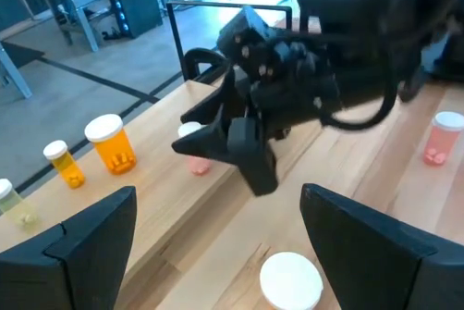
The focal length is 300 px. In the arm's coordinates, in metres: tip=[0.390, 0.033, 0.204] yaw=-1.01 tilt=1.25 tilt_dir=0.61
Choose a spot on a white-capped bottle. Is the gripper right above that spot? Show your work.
White-capped bottle: at (289, 280)
Spot straight below the gripper: below the image
Error right in the image ≈ 0.041 m
Error up in the image ≈ 0.038 m
Image right, in the arm's axes = (cos(yaw), sin(yaw)) = (cos(-1.01), sin(-1.01)) = (0.532, -0.847)
Image up, in the arm's axes = (-sin(yaw), cos(yaw)) = (0.847, 0.532)
Move = error right · image right + error up · image up = 0.041 · (0.532, -0.847) + 0.038 · (0.847, 0.532) = (0.054, -0.015) m
New position = tip + move = (0.390, 0.033) + (0.054, -0.015) = (0.444, 0.018) m
Length of the move = √(0.054² + (-0.015)²) = 0.056 m
Lined up (within 0.02 m)? 0.056 ≥ 0.02, so no
